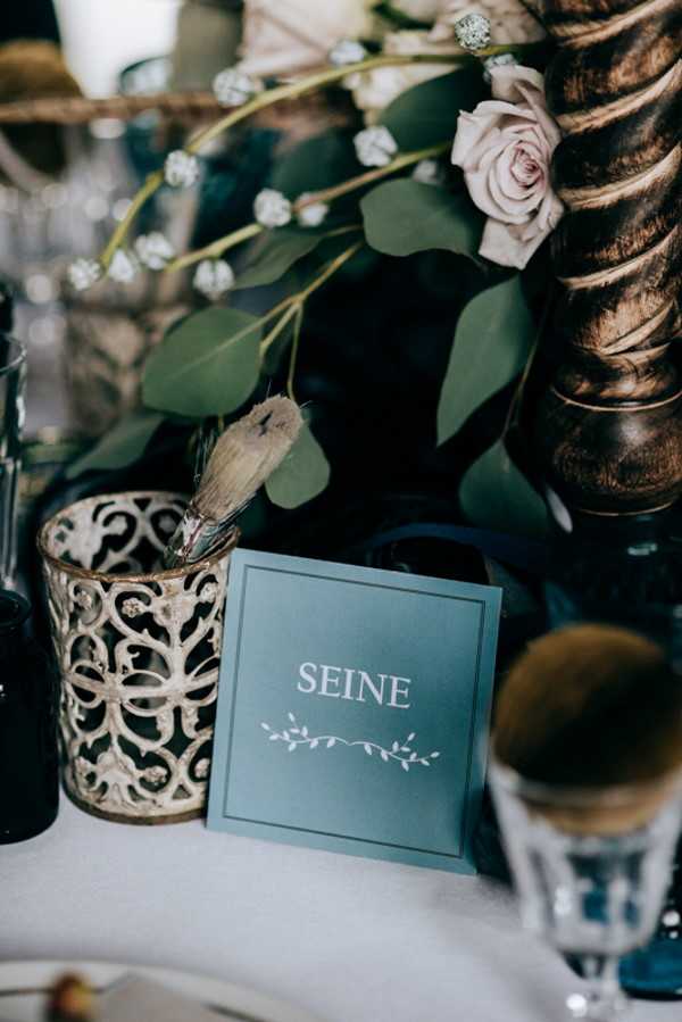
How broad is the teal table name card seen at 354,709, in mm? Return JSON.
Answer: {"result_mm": 86}
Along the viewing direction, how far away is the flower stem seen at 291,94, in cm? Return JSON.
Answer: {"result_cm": 56.9}
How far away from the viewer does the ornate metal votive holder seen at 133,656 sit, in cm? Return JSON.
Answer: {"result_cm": 53.3}
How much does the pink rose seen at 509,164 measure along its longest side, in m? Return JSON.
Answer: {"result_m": 0.058}
